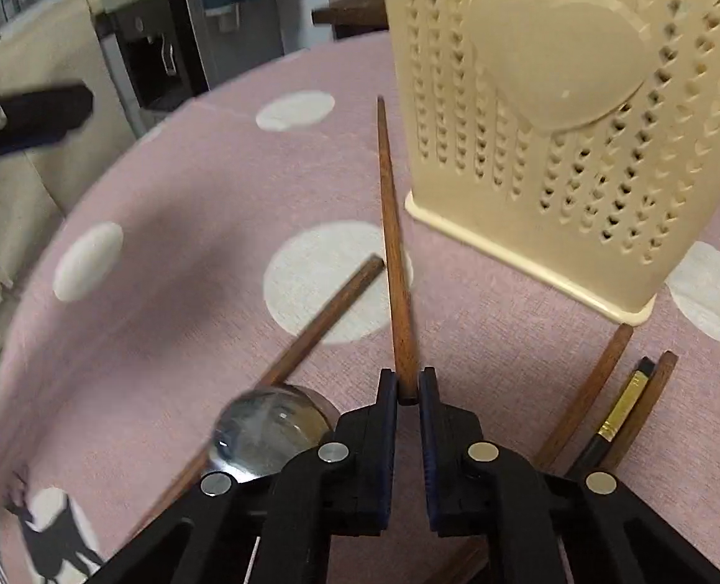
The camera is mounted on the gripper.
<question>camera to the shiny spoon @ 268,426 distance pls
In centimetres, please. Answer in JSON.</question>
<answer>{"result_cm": 12.6}</answer>
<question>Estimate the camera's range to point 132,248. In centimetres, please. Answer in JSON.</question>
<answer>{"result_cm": 21.5}</answer>
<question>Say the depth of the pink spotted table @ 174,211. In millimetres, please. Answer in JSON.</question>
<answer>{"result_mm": 230}</answer>
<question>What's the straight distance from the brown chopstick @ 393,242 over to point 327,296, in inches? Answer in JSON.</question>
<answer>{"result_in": 1.6}</answer>
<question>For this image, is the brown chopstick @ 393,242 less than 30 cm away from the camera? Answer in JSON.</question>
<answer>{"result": true}</answer>
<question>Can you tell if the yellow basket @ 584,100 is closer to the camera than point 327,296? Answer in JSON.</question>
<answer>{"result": true}</answer>
